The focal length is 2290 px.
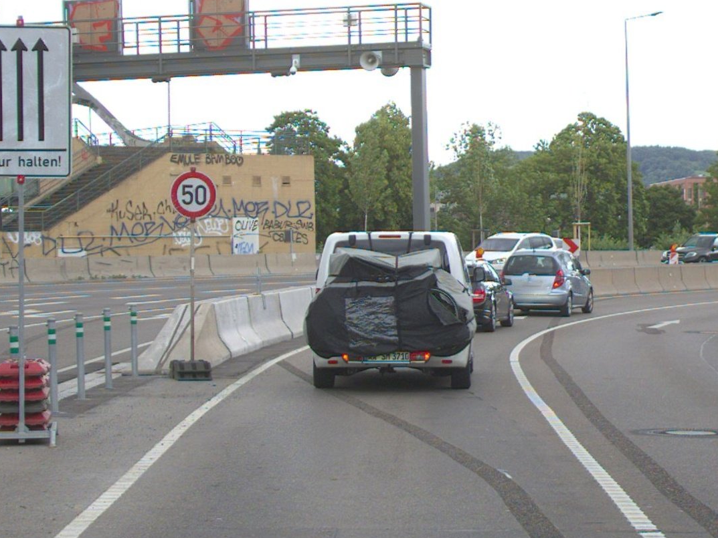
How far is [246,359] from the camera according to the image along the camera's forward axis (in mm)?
33676

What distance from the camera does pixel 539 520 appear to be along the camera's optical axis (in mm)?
14082

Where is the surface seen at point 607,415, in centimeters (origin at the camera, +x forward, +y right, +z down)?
(2374, 259, 151)

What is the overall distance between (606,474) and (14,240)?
2554 inches

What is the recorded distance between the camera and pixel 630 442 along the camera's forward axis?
786 inches

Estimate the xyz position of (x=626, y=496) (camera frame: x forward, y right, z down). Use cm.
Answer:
(1542, 181, 153)

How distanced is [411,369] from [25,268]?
46.5 metres

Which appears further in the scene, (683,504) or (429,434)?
(429,434)

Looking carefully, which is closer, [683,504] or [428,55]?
[683,504]

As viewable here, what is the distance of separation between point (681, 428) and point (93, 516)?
892cm

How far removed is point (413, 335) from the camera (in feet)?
81.5

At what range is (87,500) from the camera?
1548 centimetres

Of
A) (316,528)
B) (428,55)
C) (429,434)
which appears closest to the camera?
(316,528)

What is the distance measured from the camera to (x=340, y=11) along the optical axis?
57.2 metres

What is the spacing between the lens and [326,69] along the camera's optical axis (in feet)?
188

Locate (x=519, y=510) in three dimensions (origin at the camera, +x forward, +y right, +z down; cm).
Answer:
(1468, 103, 154)

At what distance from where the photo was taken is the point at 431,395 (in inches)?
1045

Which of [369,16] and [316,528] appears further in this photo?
[369,16]

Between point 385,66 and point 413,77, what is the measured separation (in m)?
1.97

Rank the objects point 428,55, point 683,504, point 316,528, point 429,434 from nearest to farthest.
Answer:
point 316,528 → point 683,504 → point 429,434 → point 428,55

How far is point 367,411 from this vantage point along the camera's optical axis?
24.2 meters

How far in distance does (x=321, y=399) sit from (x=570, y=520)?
1162 centimetres

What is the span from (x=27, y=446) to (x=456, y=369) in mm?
7487
